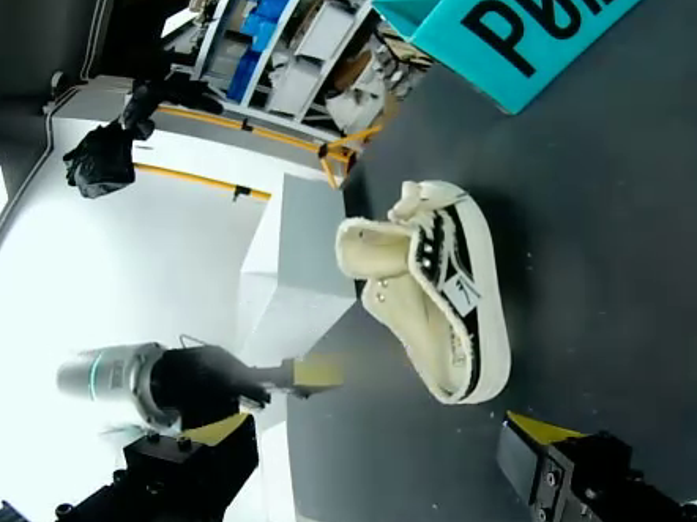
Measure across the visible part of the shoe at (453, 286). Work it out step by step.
True size ≈ 12.2 cm
Edge pixels: (390, 328), (494, 260)
Size in the image = sqrt((494 - 390)^2 + (328 - 260)^2) = 124 px
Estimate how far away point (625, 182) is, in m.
0.208
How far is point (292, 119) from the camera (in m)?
2.198
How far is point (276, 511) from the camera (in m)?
1.213
